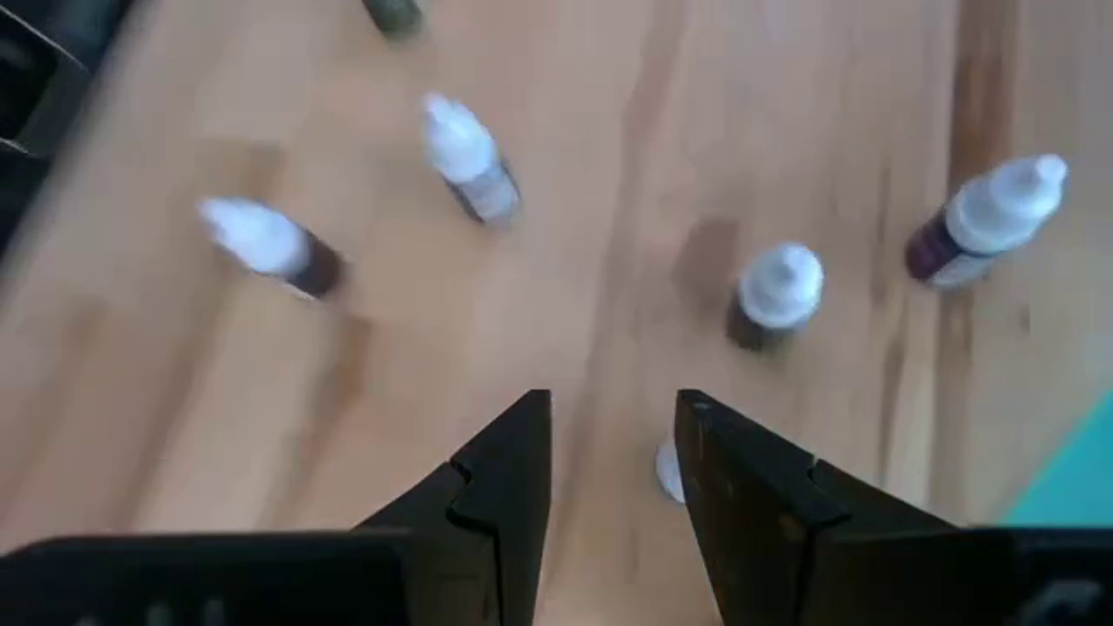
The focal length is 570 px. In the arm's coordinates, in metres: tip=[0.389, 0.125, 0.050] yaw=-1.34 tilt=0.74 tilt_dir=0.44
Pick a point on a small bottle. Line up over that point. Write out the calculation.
Small bottle: pixel (461, 146)
Going straight down, the gripper lands at: (639, 449)
Offset right in the picture ~ -0.042 m
Offset up in the picture ~ 0.076 m
Picture right, in the arm's axes = (cos(yaw), sin(yaw)) = (cos(-1.34), sin(-1.34)) = (0.229, -0.973)
Picture up, in the arm's axes = (-sin(yaw), cos(yaw)) = (0.973, 0.229)
Move = offset right * picture right + offset up * picture up = -0.042 * (0.229, -0.973) + 0.076 * (0.973, 0.229) = (0.064, 0.058) m
Goal = tip + move = (0.389, 0.125) + (0.064, 0.058) = (0.453, 0.183) m
Length of the move = sqrt(0.064**2 + 0.058**2) = 0.086 m
Lined up before the move (within 0.02 m)? 0.086 >= 0.02, so no
